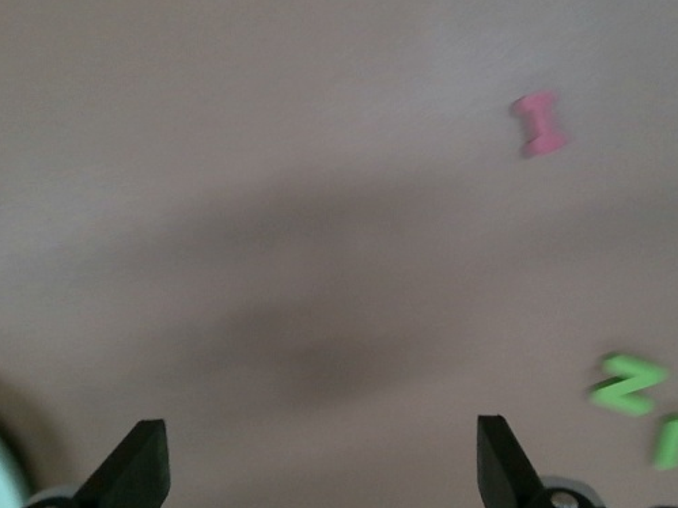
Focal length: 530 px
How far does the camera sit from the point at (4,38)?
0.265 m.
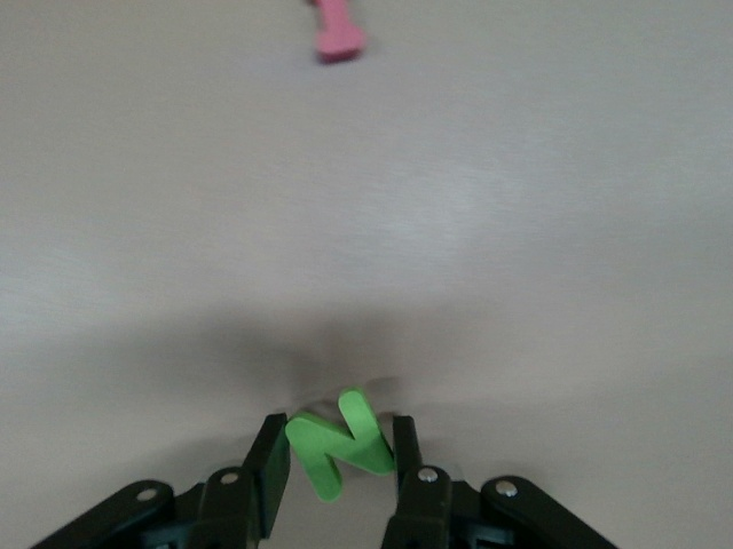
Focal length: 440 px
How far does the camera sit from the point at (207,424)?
0.181 m.
